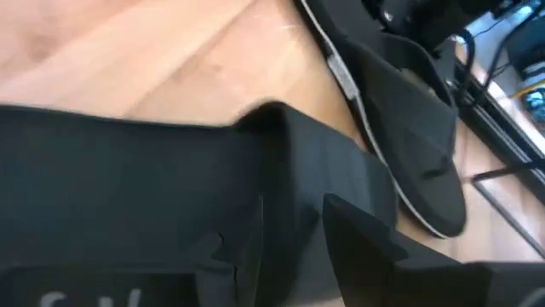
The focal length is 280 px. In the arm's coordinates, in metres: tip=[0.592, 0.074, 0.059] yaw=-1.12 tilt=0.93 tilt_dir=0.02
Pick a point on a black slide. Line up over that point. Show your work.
Black slide: pixel (129, 196)
Spot straight below the gripper: (295, 203)
Offset right in the image ≈ -0.058 m
Offset up in the image ≈ 0.006 m
Image right, in the arm's axes = (cos(yaw), sin(yaw)) = (cos(-1.12), sin(-1.12)) = (0.436, -0.900)
Image up, in the arm's axes = (-sin(yaw), cos(yaw)) = (0.900, 0.436)
Move = offset right * image right + offset up * image up = -0.058 * (0.436, -0.900) + 0.006 * (0.900, 0.436) = (-0.020, 0.055) m
Target = tip + move = (0.592, 0.074) + (-0.020, 0.055) = (0.572, 0.129) m
Length of the move = sqrt((-0.020)^2 + 0.055^2) = 0.059 m
Lined up to begin with (within 0.02 m)? 0.059 >= 0.02, so no
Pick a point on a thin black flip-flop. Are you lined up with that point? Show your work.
Thin black flip-flop: pixel (409, 128)
Spot straight below the gripper: (295, 203)
Offset right in the image ≈ 0.119 m
Offset up in the image ≈ 0.080 m
Image right, in the arm's axes = (cos(yaw), sin(yaw)) = (cos(-1.12), sin(-1.12)) = (0.436, -0.900)
Image up, in the arm's axes = (-sin(yaw), cos(yaw)) = (0.900, 0.436)
Move = offset right * image right + offset up * image up = 0.119 * (0.436, -0.900) + 0.080 * (0.900, 0.436) = (0.124, -0.072) m
Target = tip + move = (0.592, 0.074) + (0.124, -0.072) = (0.716, 0.002) m
Length of the move = sqrt(0.124^2 + (-0.072)^2) = 0.143 m
Lined up (within 0.02 m)? 0.143 >= 0.02, so no
